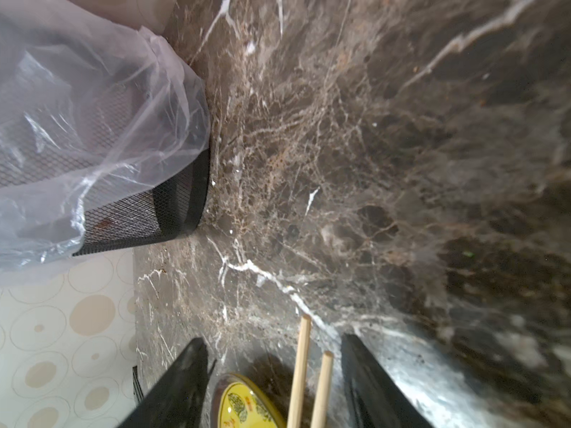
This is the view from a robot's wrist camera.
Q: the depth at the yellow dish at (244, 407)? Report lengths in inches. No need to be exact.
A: ~7 in.
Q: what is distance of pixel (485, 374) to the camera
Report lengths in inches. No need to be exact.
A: ~3 in.
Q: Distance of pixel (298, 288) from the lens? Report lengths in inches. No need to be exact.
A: ~6 in.
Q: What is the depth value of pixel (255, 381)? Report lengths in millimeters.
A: ~194 mm.
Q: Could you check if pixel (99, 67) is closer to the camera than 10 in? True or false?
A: True.
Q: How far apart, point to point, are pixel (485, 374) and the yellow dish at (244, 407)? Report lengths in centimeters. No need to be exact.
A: ~17 cm.
